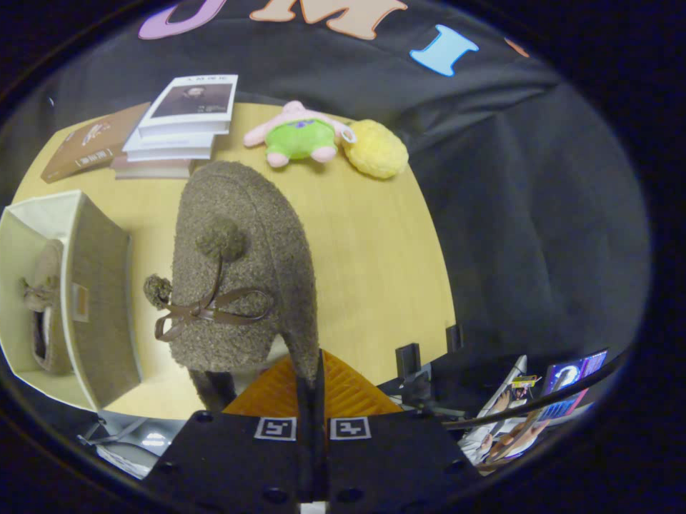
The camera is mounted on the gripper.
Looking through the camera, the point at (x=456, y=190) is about 0.895 m away.
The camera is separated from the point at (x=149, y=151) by 0.252 m.
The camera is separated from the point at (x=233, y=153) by 0.401 m.
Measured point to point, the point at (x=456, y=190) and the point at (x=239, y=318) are 1.038 m apart.
